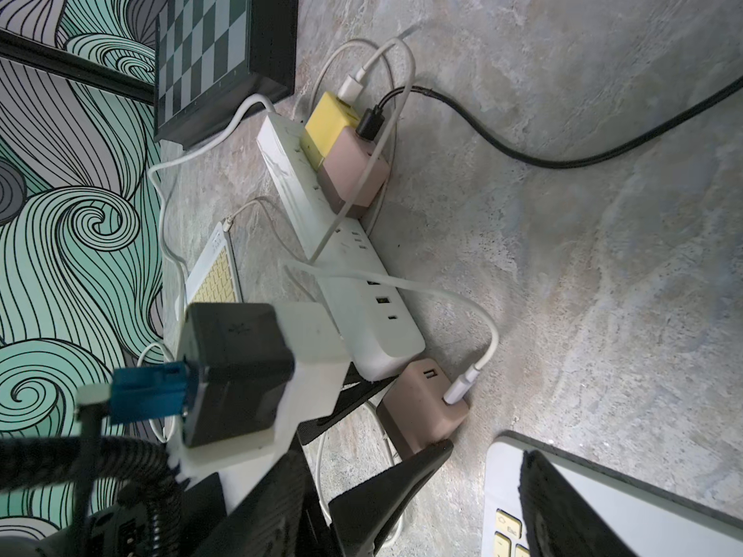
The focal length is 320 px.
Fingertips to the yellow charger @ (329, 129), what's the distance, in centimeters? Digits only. 21.9
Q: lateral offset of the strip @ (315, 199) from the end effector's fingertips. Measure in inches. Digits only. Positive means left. 2.6
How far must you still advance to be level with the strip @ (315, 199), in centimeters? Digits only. 17.1
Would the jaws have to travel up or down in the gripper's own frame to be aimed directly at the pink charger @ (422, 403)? down
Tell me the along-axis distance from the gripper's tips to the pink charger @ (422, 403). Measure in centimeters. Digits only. 7.7
